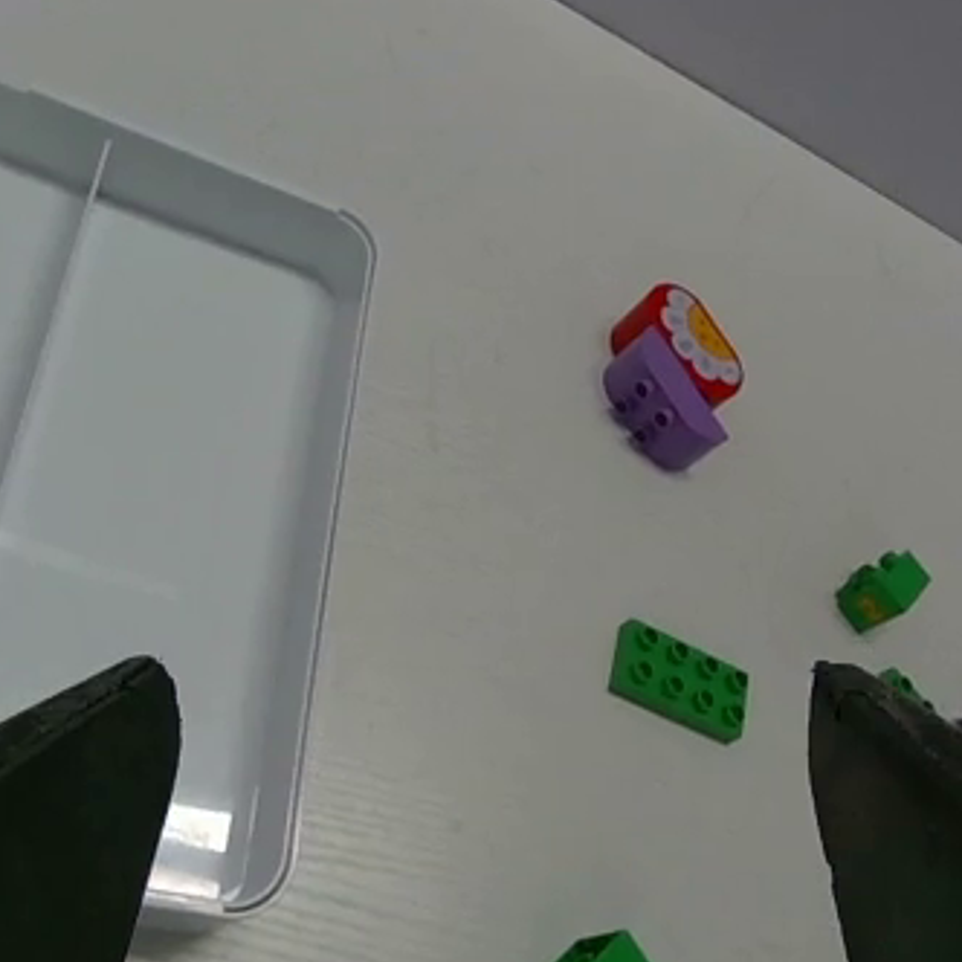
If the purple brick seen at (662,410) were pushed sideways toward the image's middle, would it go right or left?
left

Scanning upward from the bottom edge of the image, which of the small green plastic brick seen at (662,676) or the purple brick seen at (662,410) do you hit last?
the purple brick

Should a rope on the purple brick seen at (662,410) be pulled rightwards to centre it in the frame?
no

